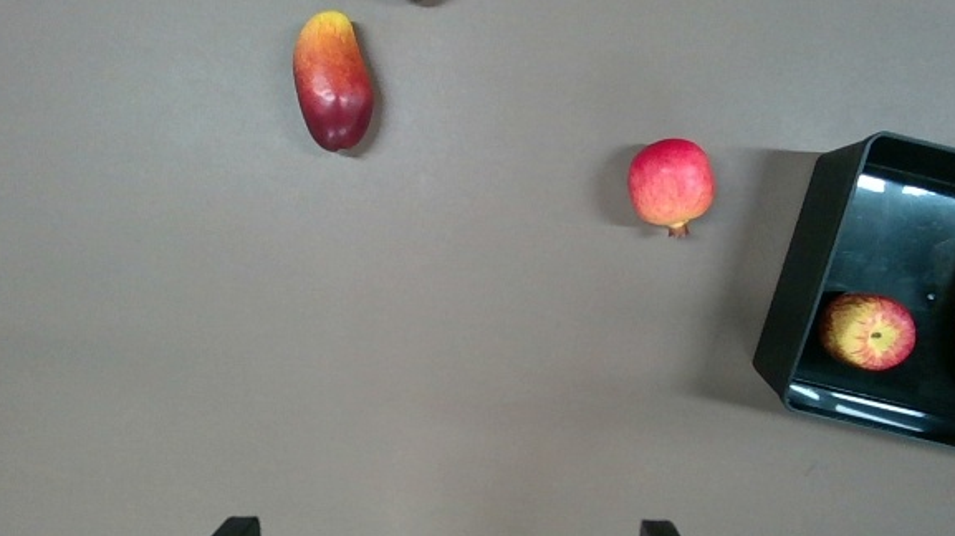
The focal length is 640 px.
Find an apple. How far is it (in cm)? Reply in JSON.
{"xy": [866, 328], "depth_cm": 57.3}
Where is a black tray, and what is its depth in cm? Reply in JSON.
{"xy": [899, 217], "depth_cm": 61.9}
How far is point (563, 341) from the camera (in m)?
0.653
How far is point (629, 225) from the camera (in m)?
0.629
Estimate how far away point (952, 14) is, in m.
0.584
